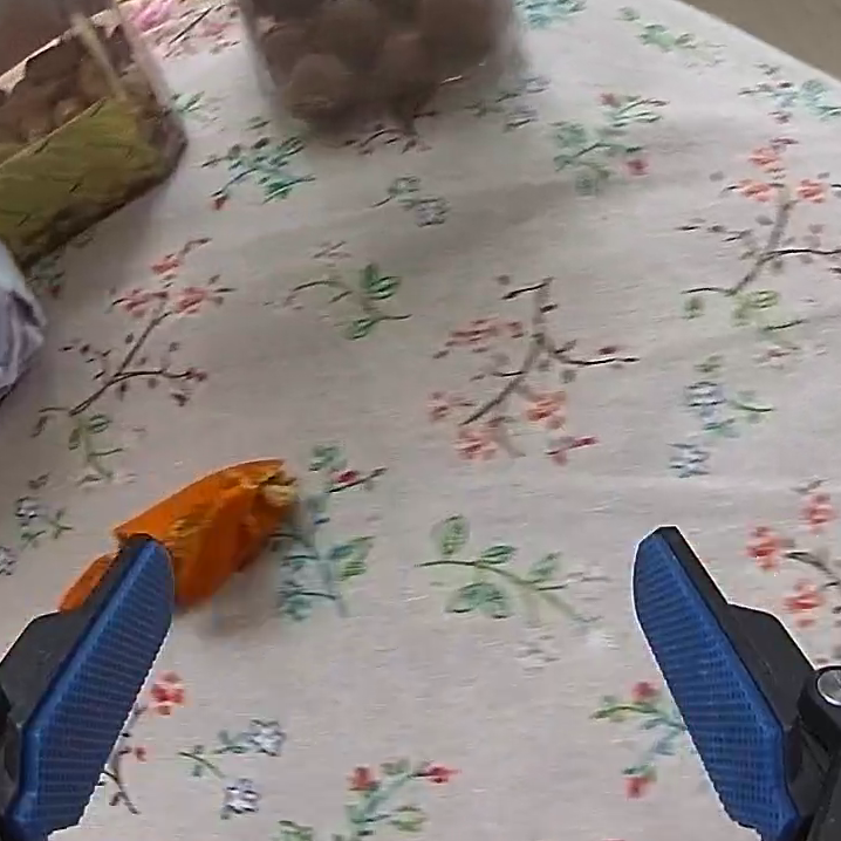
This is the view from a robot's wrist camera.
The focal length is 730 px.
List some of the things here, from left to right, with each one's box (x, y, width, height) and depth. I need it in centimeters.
orange crumpled wrapper: [59, 460, 237, 151], 16.2 cm
brown round nut: [260, 22, 53, 56], 21.8 cm
brown round nut: [282, 53, 75, 66], 22.8 cm
brown round nut: [372, 28, 65, 65], 22.8 cm

